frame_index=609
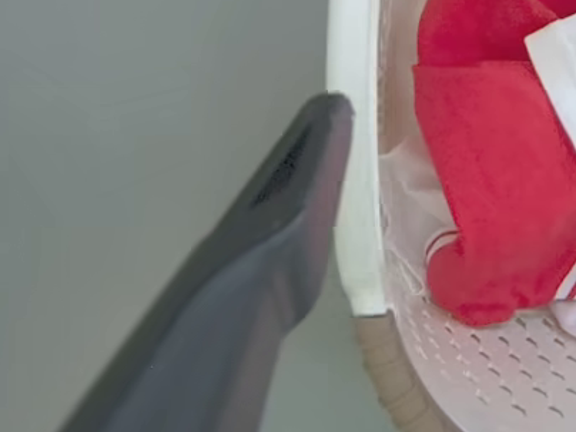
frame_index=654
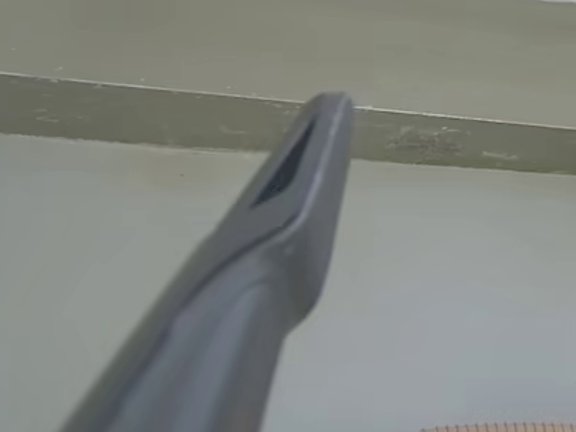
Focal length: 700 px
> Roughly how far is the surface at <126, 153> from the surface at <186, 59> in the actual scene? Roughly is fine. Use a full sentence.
The direct distance between the surface at <126, 153> and the surface at <186, 59> works out to 108 mm.
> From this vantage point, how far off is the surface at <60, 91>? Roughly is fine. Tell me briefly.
The depth of the surface at <60, 91> is 703 mm.
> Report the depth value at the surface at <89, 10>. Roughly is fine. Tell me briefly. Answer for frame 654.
The surface at <89, 10> sits 768 mm from the camera.
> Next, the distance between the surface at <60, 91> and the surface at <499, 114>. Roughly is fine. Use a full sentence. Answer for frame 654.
The 3D distance between the surface at <60, 91> and the surface at <499, 114> comes to 432 mm.
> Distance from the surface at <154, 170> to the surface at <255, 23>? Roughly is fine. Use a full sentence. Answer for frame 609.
Measured point to point, the surface at <255, 23> and the surface at <154, 170> are 75 mm apart.
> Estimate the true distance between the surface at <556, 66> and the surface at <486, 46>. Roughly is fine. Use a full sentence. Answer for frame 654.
distance from the surface at <556, 66> to the surface at <486, 46> is roughly 90 mm
